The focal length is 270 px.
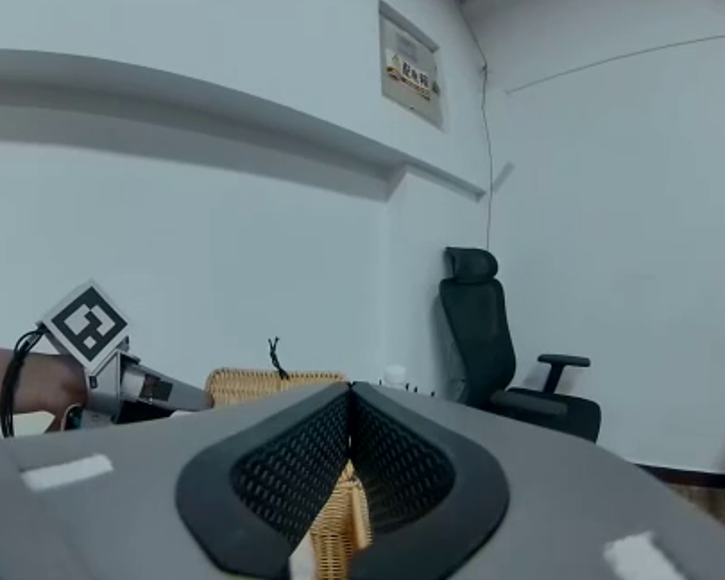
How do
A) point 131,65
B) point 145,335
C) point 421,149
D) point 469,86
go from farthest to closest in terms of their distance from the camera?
1. point 469,86
2. point 421,149
3. point 145,335
4. point 131,65

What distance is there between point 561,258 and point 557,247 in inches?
2.21

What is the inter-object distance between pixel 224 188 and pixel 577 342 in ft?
5.238

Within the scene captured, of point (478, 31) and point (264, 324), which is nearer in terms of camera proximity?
point (264, 324)

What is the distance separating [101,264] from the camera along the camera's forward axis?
0.473 meters

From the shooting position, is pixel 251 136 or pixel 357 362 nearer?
pixel 251 136

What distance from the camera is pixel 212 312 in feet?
2.187

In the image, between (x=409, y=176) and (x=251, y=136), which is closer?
(x=251, y=136)

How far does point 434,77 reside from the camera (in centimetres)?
104.6

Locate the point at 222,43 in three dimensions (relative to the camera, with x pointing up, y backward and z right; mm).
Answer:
(585, -444, -338)

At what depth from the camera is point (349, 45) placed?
686 mm

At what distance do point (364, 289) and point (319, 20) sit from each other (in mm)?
947

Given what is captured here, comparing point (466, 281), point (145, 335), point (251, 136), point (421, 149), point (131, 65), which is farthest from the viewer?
point (466, 281)

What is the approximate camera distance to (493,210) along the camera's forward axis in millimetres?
1392

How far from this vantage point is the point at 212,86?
46.7cm

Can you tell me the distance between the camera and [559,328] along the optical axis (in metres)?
1.196

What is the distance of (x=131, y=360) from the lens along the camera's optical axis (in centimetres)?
20.1

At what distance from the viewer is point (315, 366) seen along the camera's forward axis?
35.45 inches

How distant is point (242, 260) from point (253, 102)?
1.389 feet

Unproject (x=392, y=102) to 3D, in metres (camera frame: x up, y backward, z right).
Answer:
(0.668, -0.830, 0.115)

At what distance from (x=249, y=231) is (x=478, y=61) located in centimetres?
172.2

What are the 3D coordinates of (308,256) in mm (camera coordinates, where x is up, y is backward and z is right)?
(105, -849, -172)

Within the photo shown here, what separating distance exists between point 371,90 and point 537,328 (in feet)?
4.407
